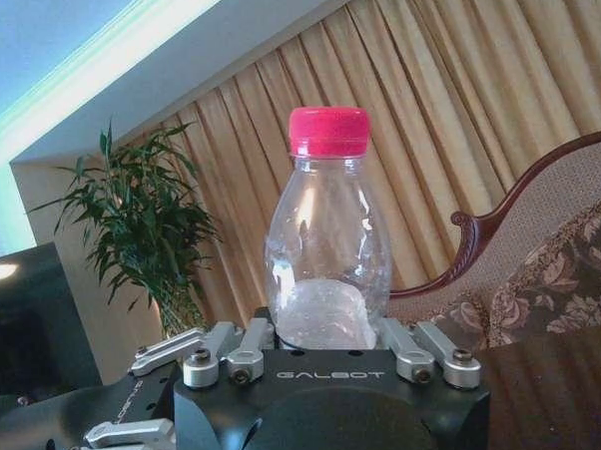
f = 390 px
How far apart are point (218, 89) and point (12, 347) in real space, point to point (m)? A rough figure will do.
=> 2.01
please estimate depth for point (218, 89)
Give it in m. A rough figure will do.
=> 2.75
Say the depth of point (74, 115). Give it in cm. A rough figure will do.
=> 226
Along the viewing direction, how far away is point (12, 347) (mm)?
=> 2098
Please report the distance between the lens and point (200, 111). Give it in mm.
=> 2824
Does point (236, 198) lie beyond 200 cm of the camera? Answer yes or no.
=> Yes
